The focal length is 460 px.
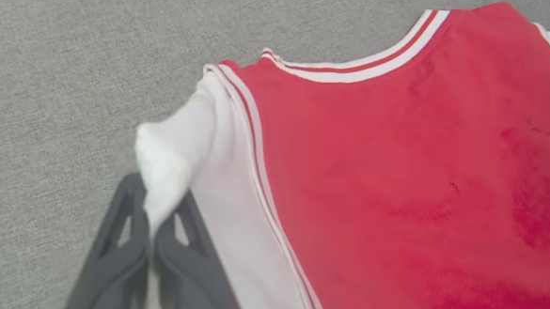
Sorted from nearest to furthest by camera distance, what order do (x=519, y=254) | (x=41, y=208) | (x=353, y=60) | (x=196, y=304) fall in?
1. (x=196, y=304)
2. (x=41, y=208)
3. (x=519, y=254)
4. (x=353, y=60)

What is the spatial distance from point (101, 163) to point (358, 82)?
16.9 centimetres

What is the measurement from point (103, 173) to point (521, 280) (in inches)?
8.71

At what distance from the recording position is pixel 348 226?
0.830ft

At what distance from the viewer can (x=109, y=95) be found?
0.870 feet

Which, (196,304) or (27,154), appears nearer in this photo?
(196,304)

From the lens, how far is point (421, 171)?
0.283 m

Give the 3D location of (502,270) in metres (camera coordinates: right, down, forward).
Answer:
(0.113, 0.059, 0.259)

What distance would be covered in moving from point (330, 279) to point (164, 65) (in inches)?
6.33

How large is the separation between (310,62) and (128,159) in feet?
0.449

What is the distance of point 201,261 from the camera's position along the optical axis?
7.6cm

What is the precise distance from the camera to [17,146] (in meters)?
0.235

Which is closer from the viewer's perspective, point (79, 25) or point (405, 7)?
point (79, 25)

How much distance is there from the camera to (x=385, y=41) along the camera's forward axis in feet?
1.103

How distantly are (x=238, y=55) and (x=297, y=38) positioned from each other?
0.149 feet

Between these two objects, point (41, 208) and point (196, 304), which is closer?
point (196, 304)

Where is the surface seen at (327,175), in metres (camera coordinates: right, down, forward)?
(0.028, 0.011, 0.266)

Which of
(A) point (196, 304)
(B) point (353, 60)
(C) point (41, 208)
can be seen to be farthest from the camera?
(B) point (353, 60)

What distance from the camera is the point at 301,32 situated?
326 mm

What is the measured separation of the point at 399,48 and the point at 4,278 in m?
0.283

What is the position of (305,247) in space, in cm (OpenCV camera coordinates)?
(1.4, 4.7, 23.9)

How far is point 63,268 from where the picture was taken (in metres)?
0.210

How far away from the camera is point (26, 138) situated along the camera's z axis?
23.9 cm
